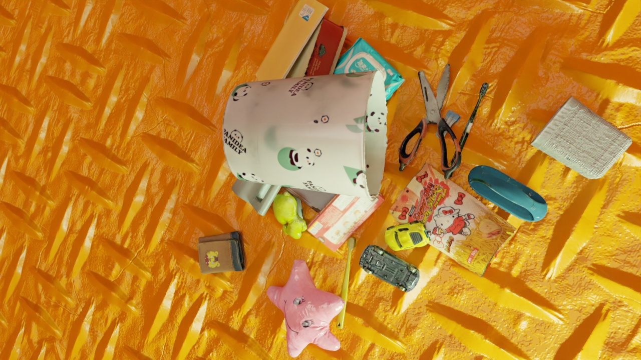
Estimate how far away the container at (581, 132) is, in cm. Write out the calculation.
Opposite edges: (551, 117), (615, 162)
Physical span across the view ≈ 12.8 cm
Span in the image = sqrt((615 - 551)^2 + (162 - 117)^2) = 78 px
Focal length ≈ 460 px
Depth = focal length * physical span / span in the image = 460 * 12.8 / 78 = 75.5 cm
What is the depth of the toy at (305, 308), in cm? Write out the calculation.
Opposite edges: (296, 259), (296, 356)
Physical span across the view ≈ 19.8 cm
Span in the image = 356 - 259 = 97 px
Depth = focal length * physical span / span in the image = 460 * 19.8 / 97 = 93.9 cm
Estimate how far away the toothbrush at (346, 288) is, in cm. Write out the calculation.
Opposite edges: (352, 236), (340, 328)
Physical span across the view ≈ 18.9 cm
Span in the image = sqrt((352 - 340)^2 + (328 - 236)^2) = 93 px
Depth = focal length * physical span / span in the image = 460 * 18.9 / 93 = 93.5 cm
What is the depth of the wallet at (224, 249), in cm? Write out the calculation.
Opposite edges: (198, 252), (244, 252)
Physical span across the view ≈ 10.5 cm
Span in the image = 244 - 198 = 46 px
Depth = focal length * physical span / span in the image = 460 * 10.5 / 46 = 105.0 cm
